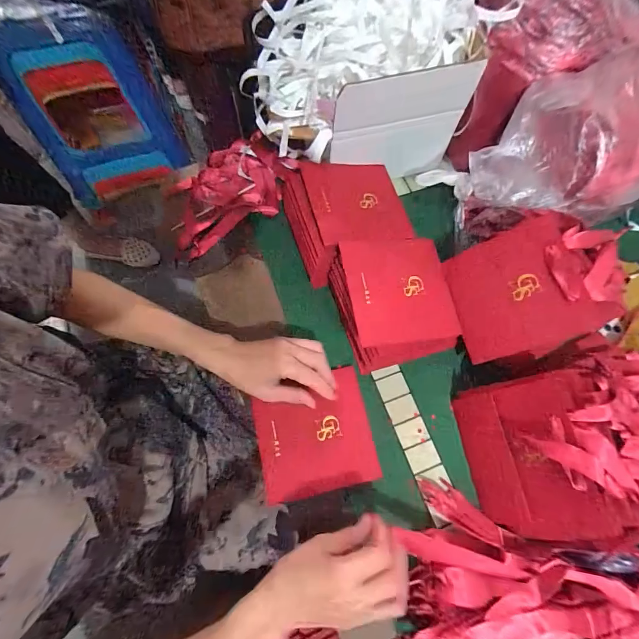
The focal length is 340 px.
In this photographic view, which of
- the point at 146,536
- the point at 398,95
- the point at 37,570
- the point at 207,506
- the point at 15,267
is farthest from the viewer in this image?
the point at 207,506

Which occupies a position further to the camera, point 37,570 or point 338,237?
point 338,237

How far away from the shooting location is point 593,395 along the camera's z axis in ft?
1.102

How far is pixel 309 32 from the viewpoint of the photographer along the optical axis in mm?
408

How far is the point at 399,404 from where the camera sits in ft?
1.470

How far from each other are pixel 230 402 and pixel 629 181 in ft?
1.972

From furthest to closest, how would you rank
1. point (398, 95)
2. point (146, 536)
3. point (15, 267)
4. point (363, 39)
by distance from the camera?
point (146, 536) → point (398, 95) → point (363, 39) → point (15, 267)

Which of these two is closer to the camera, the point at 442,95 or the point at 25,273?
the point at 25,273

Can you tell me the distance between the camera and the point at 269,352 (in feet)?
1.263

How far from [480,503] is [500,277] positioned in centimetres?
27.3

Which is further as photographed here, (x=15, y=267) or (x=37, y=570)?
(x=15, y=267)

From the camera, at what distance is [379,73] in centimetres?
38.7

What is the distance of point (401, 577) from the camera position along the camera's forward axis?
0.301 meters

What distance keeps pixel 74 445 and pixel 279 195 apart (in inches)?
16.92

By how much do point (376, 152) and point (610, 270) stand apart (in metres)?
0.333

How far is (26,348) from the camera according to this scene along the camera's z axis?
314 millimetres

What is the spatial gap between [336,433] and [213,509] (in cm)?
25.0

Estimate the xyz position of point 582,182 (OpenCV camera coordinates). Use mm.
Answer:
(295, -154, 379)

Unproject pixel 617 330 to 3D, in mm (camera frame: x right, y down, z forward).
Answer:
(432, 16, 489)

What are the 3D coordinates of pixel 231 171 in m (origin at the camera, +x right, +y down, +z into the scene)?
(-0.139, -0.234, 0.536)

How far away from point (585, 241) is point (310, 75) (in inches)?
14.52

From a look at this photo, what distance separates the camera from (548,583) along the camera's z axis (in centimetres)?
35.5

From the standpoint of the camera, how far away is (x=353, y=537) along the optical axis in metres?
0.326
